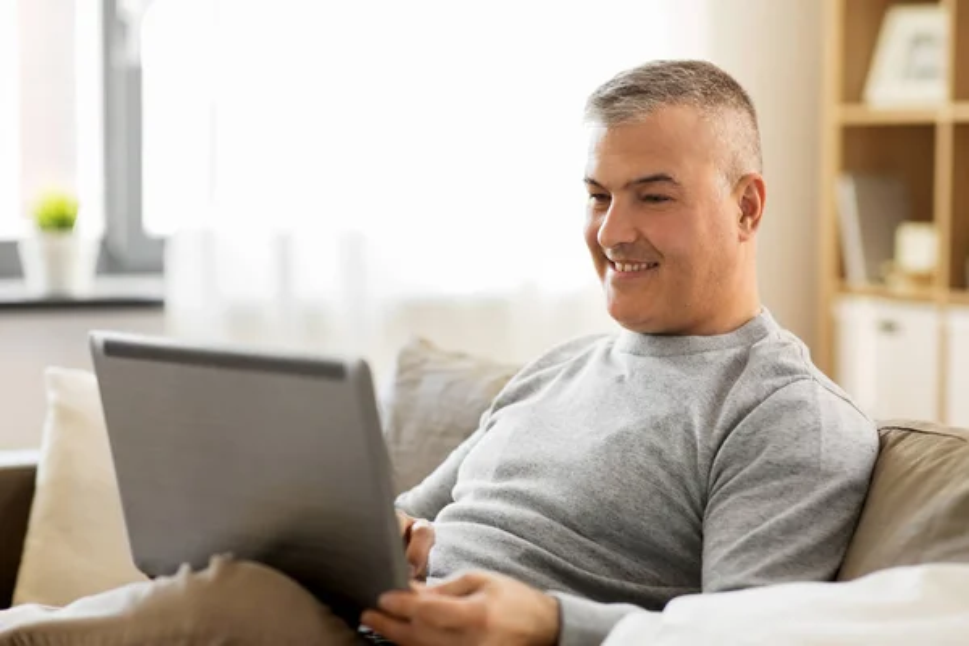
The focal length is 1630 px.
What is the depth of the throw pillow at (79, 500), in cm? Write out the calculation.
Opposite edges: (89, 372), (58, 605)
Physical size ≈ 33.4 cm
Apparent size = √((89 - 58)² + (605 - 372)²) = 235 px
Depth = focal length × physical size / apparent size = 1630 × 33.4 / 235 = 231.7 cm
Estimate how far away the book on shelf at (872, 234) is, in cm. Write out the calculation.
Opposite edges: (869, 174), (876, 282)
Physical size ≈ 25.7 cm
Apparent size = √((876 - 869)² + (282 - 174)²) = 108 px
Depth = focal length × physical size / apparent size = 1630 × 25.7 / 108 = 387.9 cm
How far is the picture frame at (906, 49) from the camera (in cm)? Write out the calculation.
Opposite edges: (906, 4), (906, 107)
Physical size ≈ 23.6 cm
Apparent size = 107 - 4 = 103 px
Depth = focal length × physical size / apparent size = 1630 × 23.6 / 103 = 373.5 cm
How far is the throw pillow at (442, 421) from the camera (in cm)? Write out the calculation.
Opposite edges: (494, 360), (397, 492)
Physical size ≈ 23.2 cm
Apparent size = √((494 - 397)² + (492 - 360)²) = 164 px
Depth = focal length × physical size / apparent size = 1630 × 23.2 / 164 = 230.6 cm
